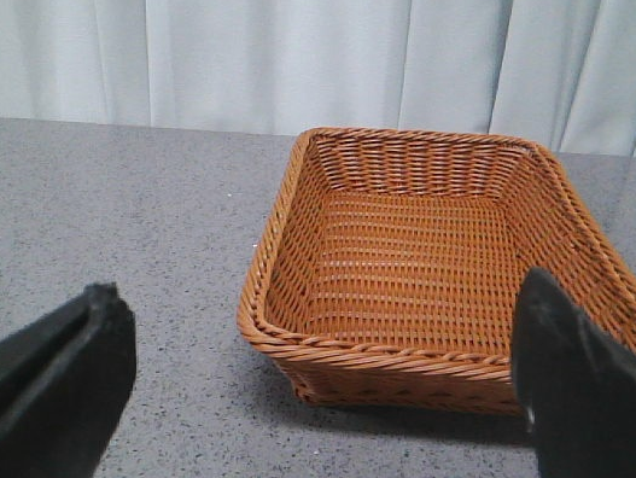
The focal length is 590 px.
Is it the case that point (39, 373) lies farther from the camera than point (515, 116)? No.
Point (19, 322) is it farther from camera than point (340, 161)? No.
How far does point (414, 447) lie from the point of view of this shot? 33.9 centimetres.
Guess how far point (196, 390) is from the lens. 37.2 centimetres.
From this vantage point, how far off is point (494, 248)? 50.9 centimetres.
